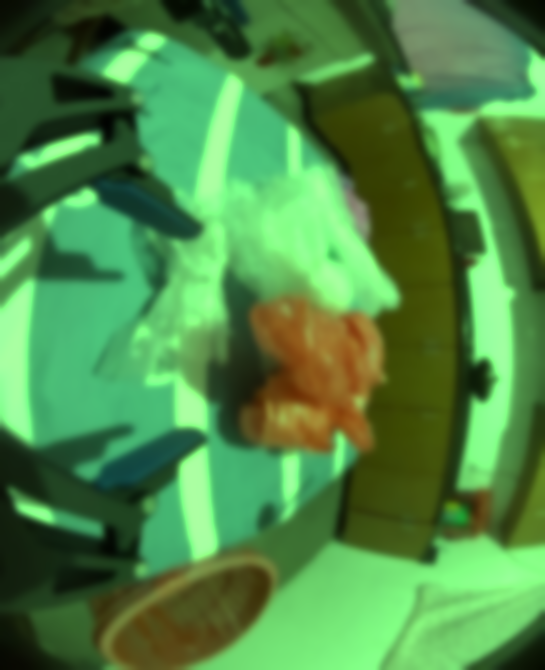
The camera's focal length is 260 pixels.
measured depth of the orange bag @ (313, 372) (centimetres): 14.7
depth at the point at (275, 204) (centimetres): 15.3
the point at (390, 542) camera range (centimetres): 122.6
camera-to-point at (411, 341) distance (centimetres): 139.5
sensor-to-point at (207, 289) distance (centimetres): 15.7
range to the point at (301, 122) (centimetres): 134.1
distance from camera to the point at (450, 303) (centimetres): 125.4
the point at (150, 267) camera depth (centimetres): 15.5
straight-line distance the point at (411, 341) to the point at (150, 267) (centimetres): 154.8
